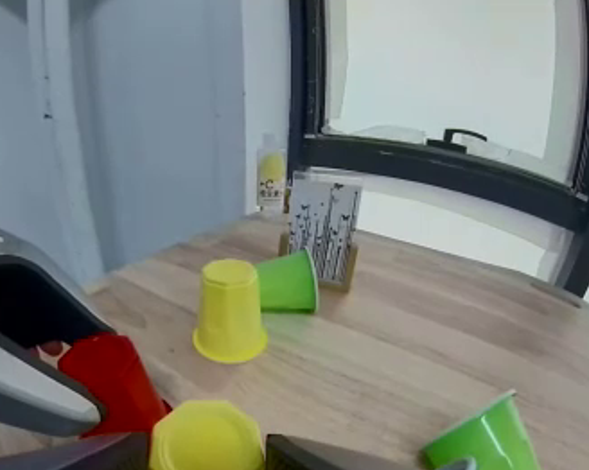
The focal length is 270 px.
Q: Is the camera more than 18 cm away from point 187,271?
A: Yes
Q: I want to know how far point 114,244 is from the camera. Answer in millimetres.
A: Estimated at 1110 mm.
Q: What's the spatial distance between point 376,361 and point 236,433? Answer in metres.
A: Around 0.197 m, point to point.
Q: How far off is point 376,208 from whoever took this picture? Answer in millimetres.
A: Estimated at 933 mm.
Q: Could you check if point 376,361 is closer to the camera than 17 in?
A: Yes
